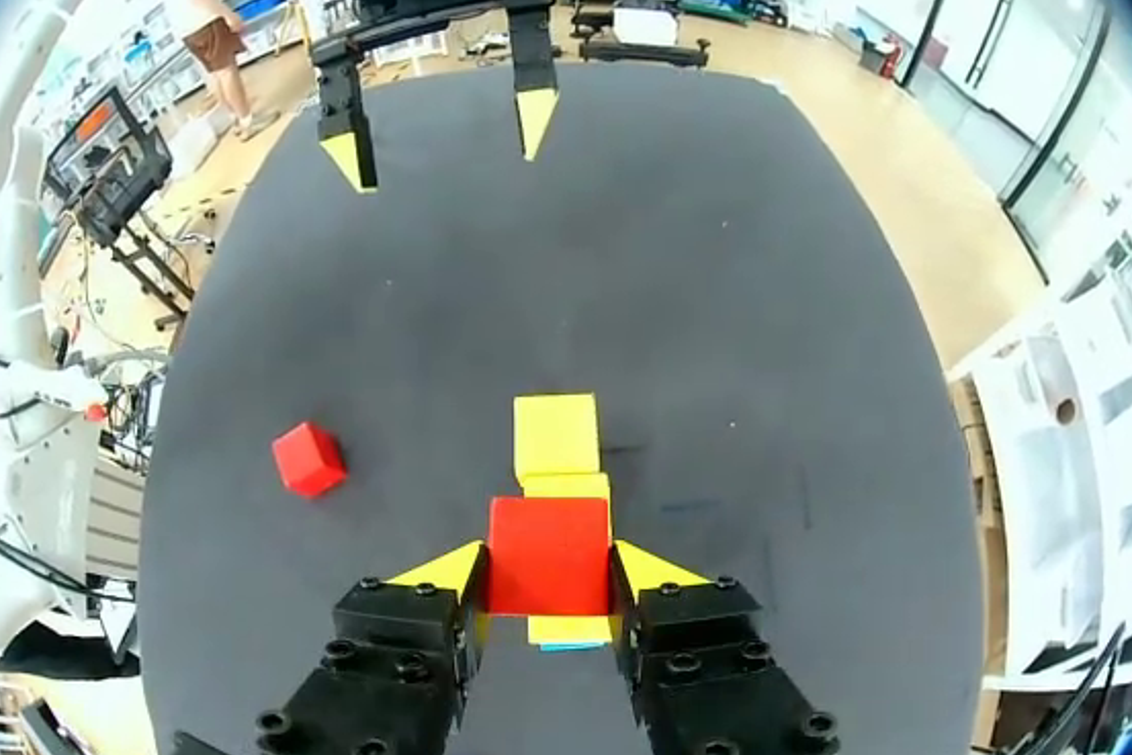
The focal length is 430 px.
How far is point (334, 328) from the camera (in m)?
0.28
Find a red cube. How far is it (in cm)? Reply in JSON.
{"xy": [308, 455], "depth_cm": 21.4}
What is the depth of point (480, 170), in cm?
34.6
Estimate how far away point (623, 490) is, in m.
0.23
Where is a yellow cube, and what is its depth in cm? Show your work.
Position in the image: (557, 440)
Endpoints: (515, 441), (597, 437)
Apparent size = √((597 − 515)² + (441 − 437)²) = 82 px
Real size ≈ 3.0 cm
Distance from the camera = focal length × real size / apparent size = 430 × 3.0 / 82 = 15.7 cm
